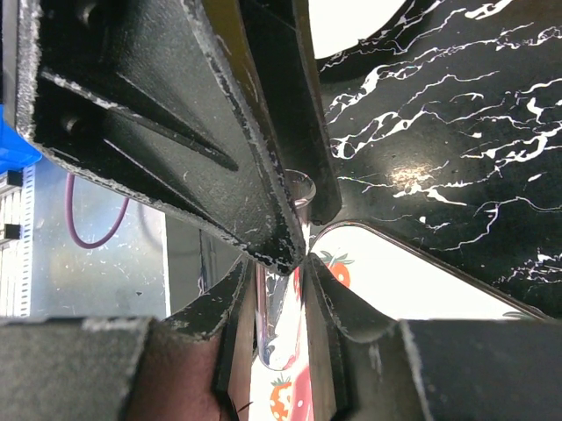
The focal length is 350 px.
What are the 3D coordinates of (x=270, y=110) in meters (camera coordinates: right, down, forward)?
(-0.005, -0.035, 0.117)

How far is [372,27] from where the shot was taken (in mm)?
329

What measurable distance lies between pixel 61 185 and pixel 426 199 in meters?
0.606

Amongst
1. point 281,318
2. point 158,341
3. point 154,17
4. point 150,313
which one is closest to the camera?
point 158,341

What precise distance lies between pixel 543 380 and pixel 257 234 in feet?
0.242

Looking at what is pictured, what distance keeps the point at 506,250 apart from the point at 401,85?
18.8 centimetres

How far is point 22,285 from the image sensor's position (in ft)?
2.051

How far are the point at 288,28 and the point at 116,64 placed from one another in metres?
0.050

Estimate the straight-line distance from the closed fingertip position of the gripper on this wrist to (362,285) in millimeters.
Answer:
210

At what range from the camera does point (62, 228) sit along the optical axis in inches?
23.31

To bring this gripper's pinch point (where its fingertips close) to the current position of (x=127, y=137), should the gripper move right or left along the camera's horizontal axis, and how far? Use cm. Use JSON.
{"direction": "left", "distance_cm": 4.2}

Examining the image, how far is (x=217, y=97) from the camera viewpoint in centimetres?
8.0

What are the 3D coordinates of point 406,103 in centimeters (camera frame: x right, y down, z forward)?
(12.3, -11.2, 34.7)

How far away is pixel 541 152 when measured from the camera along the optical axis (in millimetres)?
288

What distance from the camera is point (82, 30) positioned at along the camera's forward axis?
0.077 m

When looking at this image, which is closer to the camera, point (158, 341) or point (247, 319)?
point (158, 341)

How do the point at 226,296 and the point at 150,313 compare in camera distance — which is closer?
the point at 226,296

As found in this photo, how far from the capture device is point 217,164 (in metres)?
0.089

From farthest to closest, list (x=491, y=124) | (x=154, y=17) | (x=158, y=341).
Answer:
(x=491, y=124) → (x=154, y=17) → (x=158, y=341)

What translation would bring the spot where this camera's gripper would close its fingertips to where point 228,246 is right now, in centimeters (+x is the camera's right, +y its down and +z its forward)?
(-6.7, 2.1, 27.4)

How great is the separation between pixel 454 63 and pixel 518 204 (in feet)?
0.486

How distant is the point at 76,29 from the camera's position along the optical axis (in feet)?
0.251

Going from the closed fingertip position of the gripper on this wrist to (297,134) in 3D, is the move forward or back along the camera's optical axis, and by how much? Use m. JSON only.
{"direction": "back", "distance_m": 0.032}

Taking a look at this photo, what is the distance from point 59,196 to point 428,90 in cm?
61.7

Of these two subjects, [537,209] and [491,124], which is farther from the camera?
[491,124]

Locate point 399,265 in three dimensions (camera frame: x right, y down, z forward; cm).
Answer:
(10.8, 4.8, 32.0)

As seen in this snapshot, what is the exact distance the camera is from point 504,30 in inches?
12.36
